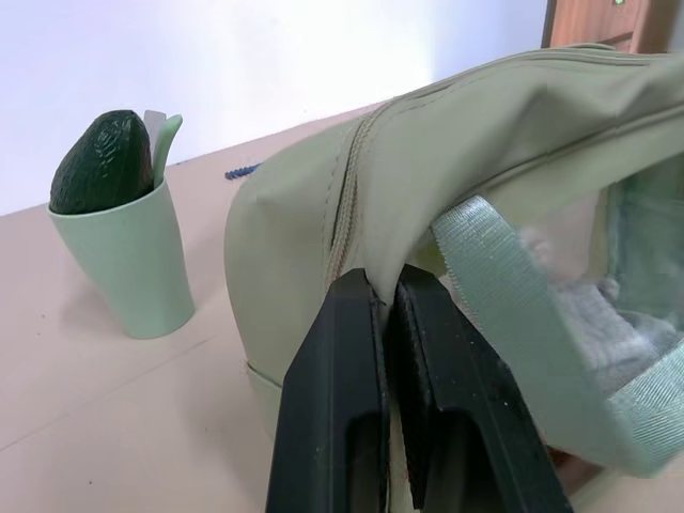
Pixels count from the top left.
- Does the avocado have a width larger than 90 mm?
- No.
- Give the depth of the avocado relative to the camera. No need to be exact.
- Approx. 246 mm.
